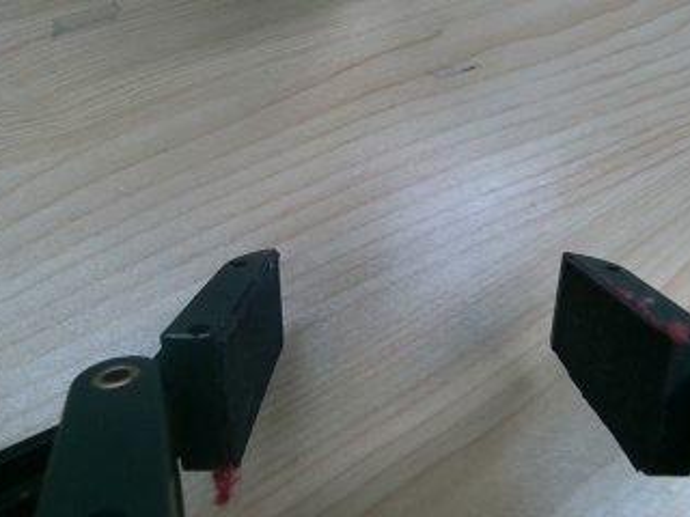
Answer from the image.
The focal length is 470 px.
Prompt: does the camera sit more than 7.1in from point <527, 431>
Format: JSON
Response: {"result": false}

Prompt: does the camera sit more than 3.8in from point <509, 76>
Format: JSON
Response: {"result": true}

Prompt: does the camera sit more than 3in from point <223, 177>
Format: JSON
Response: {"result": true}

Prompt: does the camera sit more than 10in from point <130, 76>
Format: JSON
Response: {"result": false}

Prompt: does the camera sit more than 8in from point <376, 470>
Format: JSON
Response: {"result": false}

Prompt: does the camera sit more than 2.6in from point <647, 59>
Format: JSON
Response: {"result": true}

